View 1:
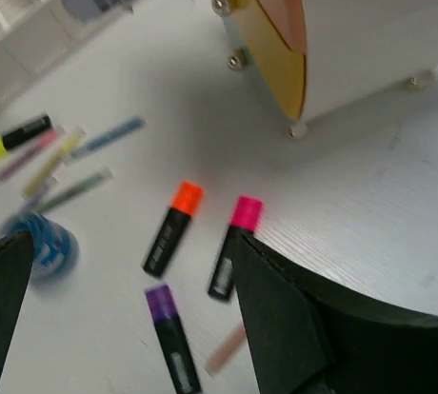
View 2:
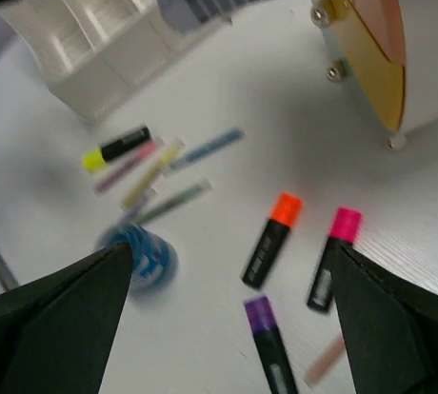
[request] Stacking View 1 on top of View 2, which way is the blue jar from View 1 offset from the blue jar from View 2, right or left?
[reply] Left
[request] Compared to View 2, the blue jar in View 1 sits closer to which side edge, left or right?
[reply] Left
